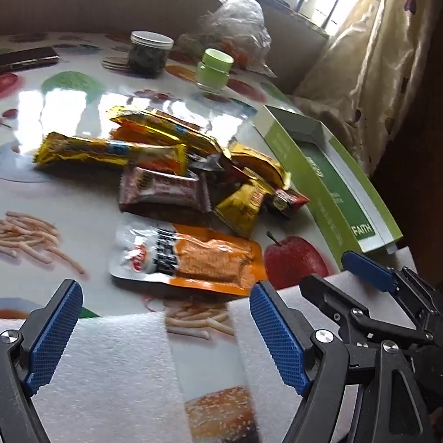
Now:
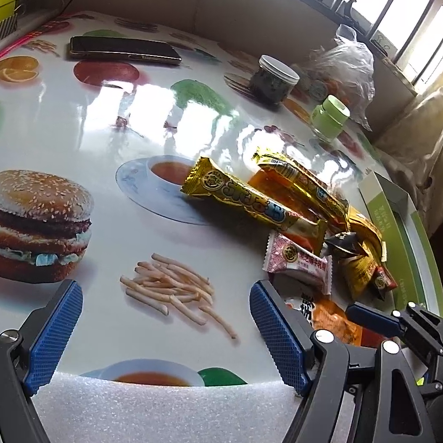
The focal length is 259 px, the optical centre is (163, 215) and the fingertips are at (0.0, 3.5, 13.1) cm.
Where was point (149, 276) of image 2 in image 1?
[3, 230]
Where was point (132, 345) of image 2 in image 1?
out of view
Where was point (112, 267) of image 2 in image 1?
out of view
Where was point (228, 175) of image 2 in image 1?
[70, 136]
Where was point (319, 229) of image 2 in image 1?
[176, 153]
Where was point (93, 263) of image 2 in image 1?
out of view
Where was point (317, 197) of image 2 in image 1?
[175, 133]
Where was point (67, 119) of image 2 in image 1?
out of view
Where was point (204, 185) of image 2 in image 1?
[49, 149]
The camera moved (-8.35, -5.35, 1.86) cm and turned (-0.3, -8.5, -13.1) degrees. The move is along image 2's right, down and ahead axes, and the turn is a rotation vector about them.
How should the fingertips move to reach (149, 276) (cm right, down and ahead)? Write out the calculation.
Same point in image 1: (3, 230)
Lens distortion: too large to triangulate
Depth by eye: about 16.2 cm
Right of the camera = (x - centre x) * depth / focal length = (149 - 163) * 16.2 / 259 = -0.9 cm
Down from the camera = (y - centre y) * depth / focal length = (276 - 215) * 16.2 / 259 = 3.8 cm
Offset = (right, down, depth) - fingertips = (-0.9, 3.8, 16.2) - (0.0, 3.5, 13.1) = (-0.9, 0.3, 3.1) cm
Would closing now pinch that exact spot? no
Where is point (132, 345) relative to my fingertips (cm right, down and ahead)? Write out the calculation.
Same point in image 1: out of view, so can't triangulate
Depth by eye: about 13.5 cm
Right of the camera: about -1.8 cm
Down from the camera: about 7.5 cm
Offset = (right, down, depth) - fingertips = (-1.8, 7.5, 13.5) - (0.0, 3.5, 13.1) = (-1.8, 4.0, 0.4) cm
Would closing now pinch that exact spot? no
